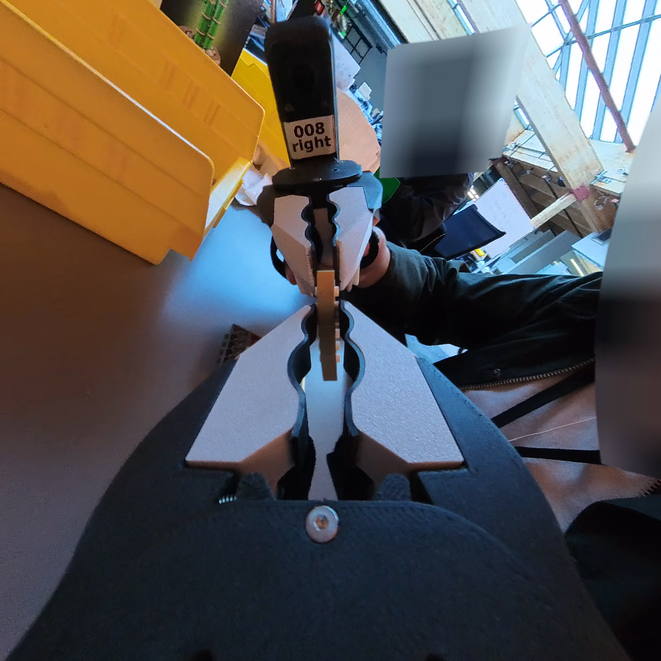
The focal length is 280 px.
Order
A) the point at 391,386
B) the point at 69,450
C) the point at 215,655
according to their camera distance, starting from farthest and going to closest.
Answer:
the point at 69,450, the point at 391,386, the point at 215,655

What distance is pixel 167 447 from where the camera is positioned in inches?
2.66

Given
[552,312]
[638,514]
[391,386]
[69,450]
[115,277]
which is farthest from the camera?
[552,312]

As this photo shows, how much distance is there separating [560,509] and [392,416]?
0.293 meters

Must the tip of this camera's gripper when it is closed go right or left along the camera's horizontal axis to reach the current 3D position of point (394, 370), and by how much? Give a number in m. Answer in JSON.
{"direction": "right", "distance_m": 0.021}

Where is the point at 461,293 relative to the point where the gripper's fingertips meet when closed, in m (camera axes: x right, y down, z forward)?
(0.207, -0.043, 0.284)

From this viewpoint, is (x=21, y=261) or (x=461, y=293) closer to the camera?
(x=21, y=261)

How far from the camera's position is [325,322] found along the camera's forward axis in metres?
0.133

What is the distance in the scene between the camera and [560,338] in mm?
336

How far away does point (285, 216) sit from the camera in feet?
0.597

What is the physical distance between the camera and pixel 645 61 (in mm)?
4211

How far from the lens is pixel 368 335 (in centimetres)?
10.7

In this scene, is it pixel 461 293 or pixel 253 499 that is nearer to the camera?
pixel 253 499

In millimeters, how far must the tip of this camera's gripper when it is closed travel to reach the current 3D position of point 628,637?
284

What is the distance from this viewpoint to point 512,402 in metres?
0.333

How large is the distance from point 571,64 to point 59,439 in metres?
7.854

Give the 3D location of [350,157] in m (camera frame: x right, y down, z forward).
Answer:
(0.044, -0.373, 0.600)

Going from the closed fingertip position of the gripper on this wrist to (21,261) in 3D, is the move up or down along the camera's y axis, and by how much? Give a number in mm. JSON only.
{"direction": "up", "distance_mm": 25}

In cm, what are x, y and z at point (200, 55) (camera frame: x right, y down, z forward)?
(-12.8, -27.1, 27.3)

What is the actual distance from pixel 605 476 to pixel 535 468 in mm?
51

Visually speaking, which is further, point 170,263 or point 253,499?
point 170,263

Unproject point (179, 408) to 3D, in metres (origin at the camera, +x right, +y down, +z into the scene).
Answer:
(-0.042, 0.022, 0.078)

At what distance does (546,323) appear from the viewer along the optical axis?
1.177ft

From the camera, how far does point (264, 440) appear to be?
2.72 inches

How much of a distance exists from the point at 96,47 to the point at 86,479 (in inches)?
14.88

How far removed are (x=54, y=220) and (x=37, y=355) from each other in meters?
0.103

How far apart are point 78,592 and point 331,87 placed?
0.874ft
